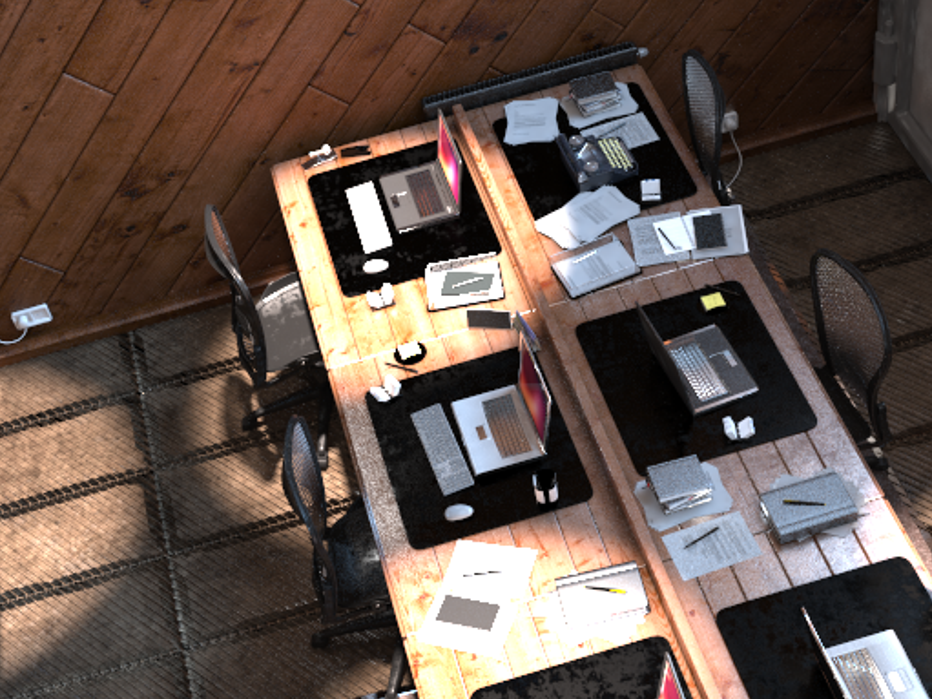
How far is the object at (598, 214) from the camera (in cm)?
671.1
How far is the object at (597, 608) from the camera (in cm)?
545.8
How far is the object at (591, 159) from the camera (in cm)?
685.9
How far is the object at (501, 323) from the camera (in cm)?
634.2
